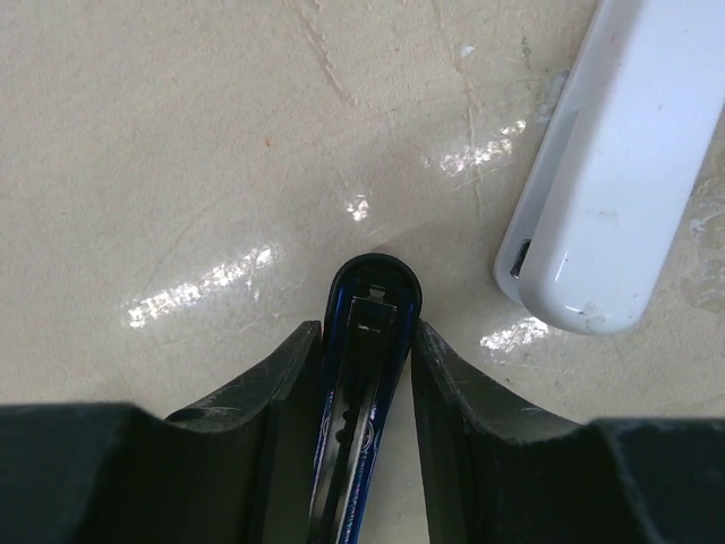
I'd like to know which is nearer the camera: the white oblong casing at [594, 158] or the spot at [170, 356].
The white oblong casing at [594, 158].
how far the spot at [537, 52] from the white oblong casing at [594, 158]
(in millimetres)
60 mm.
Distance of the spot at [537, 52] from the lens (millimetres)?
144 mm.
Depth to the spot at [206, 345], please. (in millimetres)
169 mm.
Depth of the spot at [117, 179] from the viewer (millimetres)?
161 mm.
